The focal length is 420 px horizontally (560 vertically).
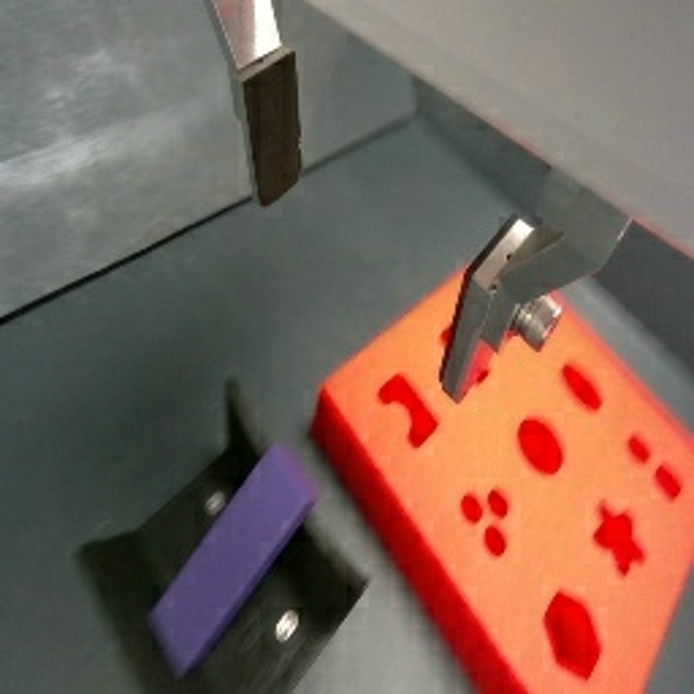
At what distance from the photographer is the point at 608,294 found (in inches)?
19.06

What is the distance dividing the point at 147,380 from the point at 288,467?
6.18 inches

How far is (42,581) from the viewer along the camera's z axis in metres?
0.253

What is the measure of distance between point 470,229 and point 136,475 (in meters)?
0.397

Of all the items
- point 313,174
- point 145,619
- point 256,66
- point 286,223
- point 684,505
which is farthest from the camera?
point 313,174

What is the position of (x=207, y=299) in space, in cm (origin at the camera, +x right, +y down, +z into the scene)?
(-11.6, -3.1, 37.3)

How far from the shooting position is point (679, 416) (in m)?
0.424

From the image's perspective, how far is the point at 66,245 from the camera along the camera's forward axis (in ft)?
1.118

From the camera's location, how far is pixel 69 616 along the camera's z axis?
0.814 ft

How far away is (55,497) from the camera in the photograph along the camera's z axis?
27.6 centimetres

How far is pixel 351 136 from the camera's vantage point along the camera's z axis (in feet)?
1.704

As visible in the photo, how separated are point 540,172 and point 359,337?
294mm

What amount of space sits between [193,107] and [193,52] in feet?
0.126

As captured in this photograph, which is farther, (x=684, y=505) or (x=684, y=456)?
(x=684, y=456)

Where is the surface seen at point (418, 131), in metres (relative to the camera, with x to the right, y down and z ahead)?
(0.108, -0.220, 0.574)

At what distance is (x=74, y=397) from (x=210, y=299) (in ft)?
0.392

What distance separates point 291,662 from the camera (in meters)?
0.253

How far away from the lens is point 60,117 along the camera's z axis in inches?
13.26

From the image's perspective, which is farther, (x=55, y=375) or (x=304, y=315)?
(x=304, y=315)

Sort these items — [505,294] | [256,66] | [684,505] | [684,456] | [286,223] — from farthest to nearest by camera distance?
1. [286,223]
2. [684,456]
3. [684,505]
4. [256,66]
5. [505,294]

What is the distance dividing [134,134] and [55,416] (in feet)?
0.628

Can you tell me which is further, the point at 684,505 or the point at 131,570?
the point at 684,505

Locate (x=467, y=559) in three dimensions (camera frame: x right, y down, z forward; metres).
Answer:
(0.079, 0.098, 0.259)
